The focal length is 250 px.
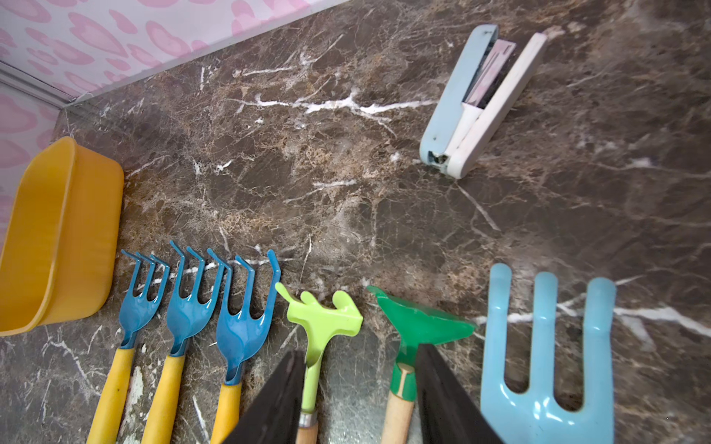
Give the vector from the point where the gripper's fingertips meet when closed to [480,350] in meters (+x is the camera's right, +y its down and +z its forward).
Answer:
(0.084, 0.032, 0.079)

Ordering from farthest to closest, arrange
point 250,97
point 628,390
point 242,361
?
point 250,97 → point 242,361 → point 628,390

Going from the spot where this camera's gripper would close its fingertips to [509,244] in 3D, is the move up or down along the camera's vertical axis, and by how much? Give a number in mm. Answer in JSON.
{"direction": "up", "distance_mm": 36}

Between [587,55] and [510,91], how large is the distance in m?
0.071

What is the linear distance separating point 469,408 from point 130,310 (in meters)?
0.404

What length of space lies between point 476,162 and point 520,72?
60mm

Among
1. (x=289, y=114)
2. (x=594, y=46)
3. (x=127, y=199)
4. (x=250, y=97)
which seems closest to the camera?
(x=594, y=46)

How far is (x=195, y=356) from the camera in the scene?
272 millimetres

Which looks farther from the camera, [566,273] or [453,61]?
[453,61]

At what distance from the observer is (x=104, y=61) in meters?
0.468

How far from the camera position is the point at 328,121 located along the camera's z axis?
26.1 cm

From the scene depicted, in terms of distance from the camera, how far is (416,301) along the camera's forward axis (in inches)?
7.66

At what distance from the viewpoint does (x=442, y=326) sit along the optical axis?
175 millimetres

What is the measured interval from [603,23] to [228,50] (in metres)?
0.413

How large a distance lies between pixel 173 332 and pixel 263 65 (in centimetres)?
31.6

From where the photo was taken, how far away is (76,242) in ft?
1.069

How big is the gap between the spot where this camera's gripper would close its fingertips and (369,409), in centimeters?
13.0

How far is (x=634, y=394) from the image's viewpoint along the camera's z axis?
0.142 m

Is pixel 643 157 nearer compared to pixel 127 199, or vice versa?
pixel 643 157

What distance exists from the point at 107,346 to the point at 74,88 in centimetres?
56.1

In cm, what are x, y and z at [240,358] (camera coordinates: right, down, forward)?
(-10.4, 11.8, 23.2)

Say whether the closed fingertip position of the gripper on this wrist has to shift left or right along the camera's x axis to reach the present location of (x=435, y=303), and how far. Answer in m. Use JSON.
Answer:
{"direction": "right", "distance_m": 0.058}

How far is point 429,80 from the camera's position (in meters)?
0.226

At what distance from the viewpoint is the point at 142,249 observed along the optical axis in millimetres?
344

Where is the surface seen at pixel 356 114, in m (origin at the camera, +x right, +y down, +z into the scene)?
(0.003, -0.101, 0.249)

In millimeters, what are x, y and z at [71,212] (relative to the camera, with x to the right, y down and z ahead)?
(-372, -13, 328)

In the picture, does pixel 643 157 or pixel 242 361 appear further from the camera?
pixel 242 361
